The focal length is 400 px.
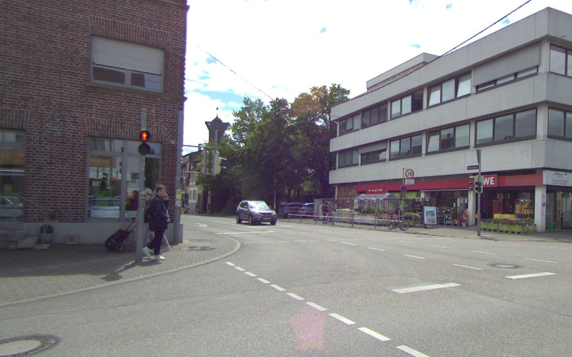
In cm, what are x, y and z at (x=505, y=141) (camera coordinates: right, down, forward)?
(1355, -220, 2374)

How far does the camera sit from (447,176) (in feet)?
94.5

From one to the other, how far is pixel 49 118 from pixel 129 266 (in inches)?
243

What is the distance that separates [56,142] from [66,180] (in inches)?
41.9

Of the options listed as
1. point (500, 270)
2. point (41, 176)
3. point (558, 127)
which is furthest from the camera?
point (558, 127)

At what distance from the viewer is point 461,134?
2821 centimetres

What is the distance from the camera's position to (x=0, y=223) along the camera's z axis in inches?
460

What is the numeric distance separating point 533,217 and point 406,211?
26.3 ft

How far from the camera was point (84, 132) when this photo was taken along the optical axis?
12706 mm

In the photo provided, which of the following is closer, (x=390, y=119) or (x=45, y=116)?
(x=45, y=116)

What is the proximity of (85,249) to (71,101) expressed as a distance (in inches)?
177

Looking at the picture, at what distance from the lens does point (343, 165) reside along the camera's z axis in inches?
1717

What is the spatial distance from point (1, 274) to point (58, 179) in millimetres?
5150

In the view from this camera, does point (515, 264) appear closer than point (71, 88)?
Yes

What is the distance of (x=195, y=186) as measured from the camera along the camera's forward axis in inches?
2884

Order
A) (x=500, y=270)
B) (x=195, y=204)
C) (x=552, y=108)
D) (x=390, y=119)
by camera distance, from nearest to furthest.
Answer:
(x=500, y=270), (x=552, y=108), (x=390, y=119), (x=195, y=204)

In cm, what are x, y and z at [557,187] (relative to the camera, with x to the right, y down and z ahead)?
(1665, 51, 2322)

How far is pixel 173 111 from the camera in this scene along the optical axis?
1369 cm

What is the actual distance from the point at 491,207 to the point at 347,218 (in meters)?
10.7

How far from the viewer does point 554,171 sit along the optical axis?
22.0 m

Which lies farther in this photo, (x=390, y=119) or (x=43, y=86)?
(x=390, y=119)

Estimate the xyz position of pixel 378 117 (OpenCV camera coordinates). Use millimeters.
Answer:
(9117, -5729, 38978)

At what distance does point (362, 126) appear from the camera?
1585 inches
